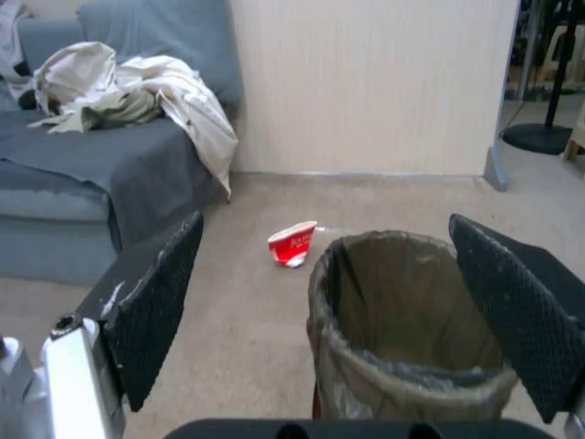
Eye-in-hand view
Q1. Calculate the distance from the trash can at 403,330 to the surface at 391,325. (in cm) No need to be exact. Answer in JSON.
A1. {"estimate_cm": 2}

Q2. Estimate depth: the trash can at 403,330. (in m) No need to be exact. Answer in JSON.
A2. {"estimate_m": 0.51}

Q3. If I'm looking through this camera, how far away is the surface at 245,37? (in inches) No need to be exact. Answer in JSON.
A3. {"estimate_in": 50}

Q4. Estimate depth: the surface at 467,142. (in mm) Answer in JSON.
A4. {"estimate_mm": 1273}

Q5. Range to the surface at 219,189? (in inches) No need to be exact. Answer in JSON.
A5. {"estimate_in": 51}

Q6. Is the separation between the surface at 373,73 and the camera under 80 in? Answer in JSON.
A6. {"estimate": true}

